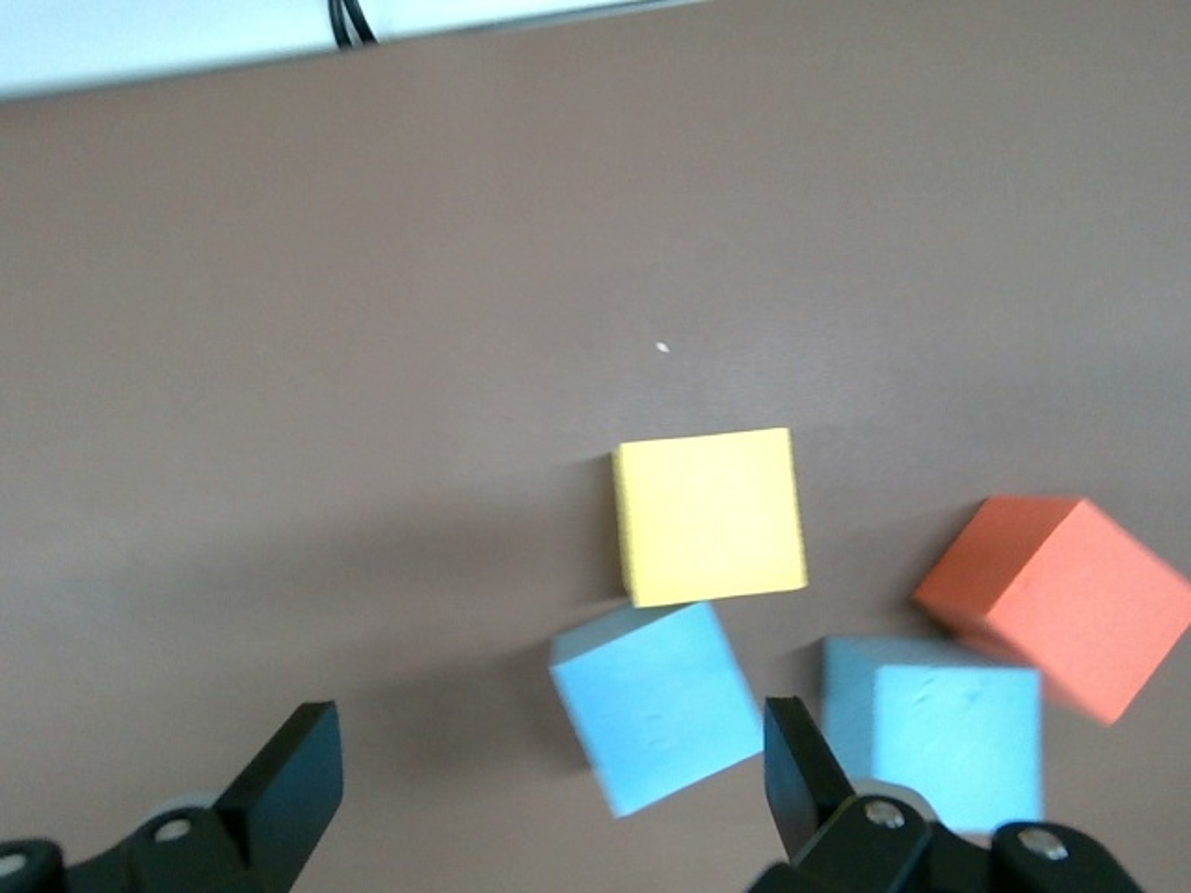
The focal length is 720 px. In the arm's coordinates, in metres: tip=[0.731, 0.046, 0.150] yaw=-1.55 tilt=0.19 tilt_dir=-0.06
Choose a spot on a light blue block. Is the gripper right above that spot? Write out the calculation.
Light blue block: at (652, 683)
Going straight down, the gripper lands at: (567, 612)
Gap right in the image ≈ 0.032 m
Gap up in the image ≈ -0.019 m
Image right, in the arm's axes = (cos(yaw), sin(yaw)) = (cos(-1.55), sin(-1.55)) = (0.021, -1.000)
Image up, in the arm's axes = (-sin(yaw), cos(yaw)) = (1.000, 0.021)
Move = gap right × image right + gap up × image up = 0.032 × (0.021, -1.000) + (-0.019) × (1.000, 0.021) = (-0.018, -0.032) m
Target = tip + move = (0.731, 0.046) + (-0.018, -0.032) = (0.713, 0.014) m
Distance to move = √((-0.018)² + (-0.032)²) = 0.037 m
Lined up (within 0.02 m)? 0.037 ≥ 0.02, so no
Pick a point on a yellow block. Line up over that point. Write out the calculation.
Yellow block: at (704, 503)
Going straight down, the gripper lands at: (567, 612)
Gap right in the image ≈ 0.051 m
Gap up in the image ≈ 0.047 m
Image right, in the arm's axes = (cos(yaw), sin(yaw)) = (cos(-1.55), sin(-1.55)) = (0.021, -1.000)
Image up, in the arm's axes = (-sin(yaw), cos(yaw)) = (1.000, 0.021)
Move = gap right × image right + gap up × image up = 0.051 × (0.021, -1.000) + 0.047 × (1.000, 0.021) = (0.048, -0.050) m
Target = tip + move = (0.731, 0.046) + (0.048, -0.050) = (0.779, -0.004) m
Distance to move = √(0.048² + (-0.050)²) = 0.069 m
Already lined up (within 0.02 m)? 0.069 ≥ 0.02, so no
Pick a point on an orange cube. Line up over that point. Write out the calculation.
Orange cube: at (1044, 585)
Going straight down, the gripper lands at: (567, 612)
Gap right in the image ≈ 0.177 m
Gap up in the image ≈ 0.015 m
Image right, in the arm's axes = (cos(yaw), sin(yaw)) = (cos(-1.55), sin(-1.55)) = (0.021, -1.000)
Image up, in the arm's axes = (-sin(yaw), cos(yaw)) = (1.000, 0.021)
Move = gap right × image right + gap up × image up = 0.177 × (0.021, -1.000) + 0.015 × (1.000, 0.021) = (0.019, -0.177) m
Target = tip + move = (0.731, 0.046) + (0.019, -0.177) = (0.750, -0.131) m
Distance to move = √(0.019² + (-0.177)²) = 0.178 m
Already lined up (within 0.02 m)? 0.178 ≥ 0.02, so no
